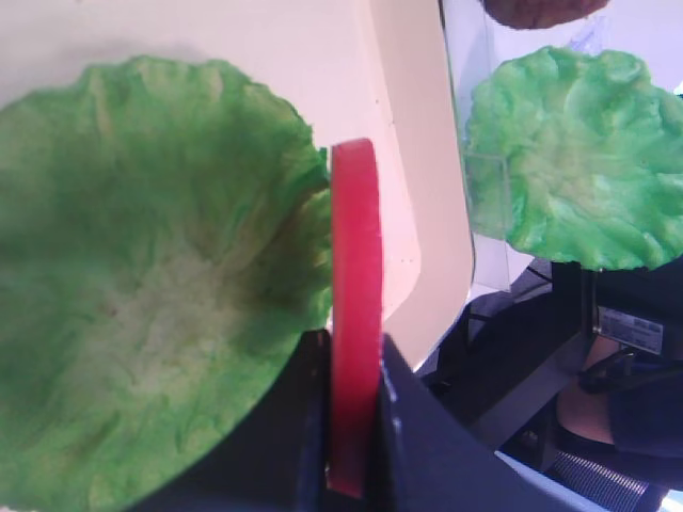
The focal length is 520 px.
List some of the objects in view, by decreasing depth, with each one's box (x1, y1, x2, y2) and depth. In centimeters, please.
- clear plastic container: [443, 0, 683, 294]; 25.0 cm
- green lettuce leaf: [466, 47, 683, 269]; 24.1 cm
- beige tray: [0, 0, 472, 365]; 20.2 cm
- green lettuce leaf: [0, 58, 331, 512]; 13.4 cm

